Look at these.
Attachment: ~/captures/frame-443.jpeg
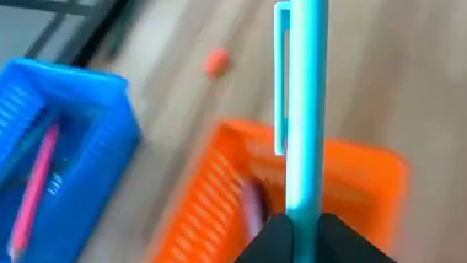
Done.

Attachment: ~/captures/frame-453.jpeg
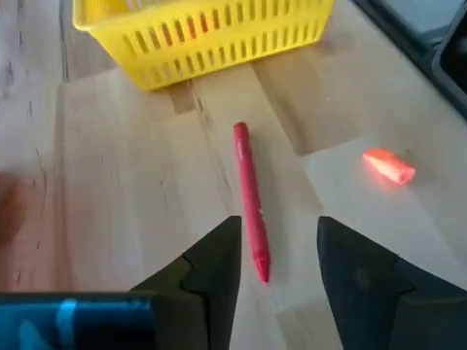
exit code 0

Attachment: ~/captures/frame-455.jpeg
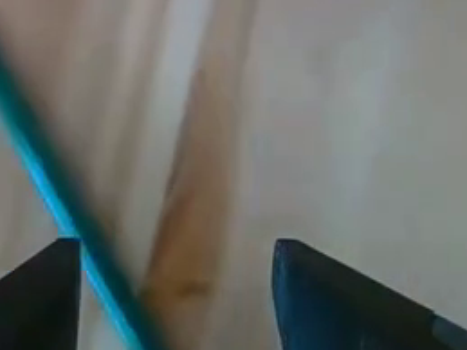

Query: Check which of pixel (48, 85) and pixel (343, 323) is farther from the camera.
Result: Pixel (48, 85)
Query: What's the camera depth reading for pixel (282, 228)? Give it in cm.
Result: ~13.7 cm
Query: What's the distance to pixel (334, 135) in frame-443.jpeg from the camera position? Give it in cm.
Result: ~28.0 cm
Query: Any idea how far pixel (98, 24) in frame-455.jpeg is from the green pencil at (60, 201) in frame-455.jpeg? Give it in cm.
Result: ~4.1 cm
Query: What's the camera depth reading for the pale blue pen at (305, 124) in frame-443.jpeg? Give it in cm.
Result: ~9.2 cm
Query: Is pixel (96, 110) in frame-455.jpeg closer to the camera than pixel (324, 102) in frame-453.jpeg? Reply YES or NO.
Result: YES
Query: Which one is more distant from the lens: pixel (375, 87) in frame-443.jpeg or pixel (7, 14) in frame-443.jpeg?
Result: Pixel (7, 14) in frame-443.jpeg
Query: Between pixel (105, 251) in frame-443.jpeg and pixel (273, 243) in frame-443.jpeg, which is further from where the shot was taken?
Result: Pixel (105, 251) in frame-443.jpeg
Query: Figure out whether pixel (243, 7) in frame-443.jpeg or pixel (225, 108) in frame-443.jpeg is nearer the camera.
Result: Pixel (225, 108) in frame-443.jpeg
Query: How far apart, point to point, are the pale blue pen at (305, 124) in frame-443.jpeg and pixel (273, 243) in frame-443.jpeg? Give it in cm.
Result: ~2.8 cm
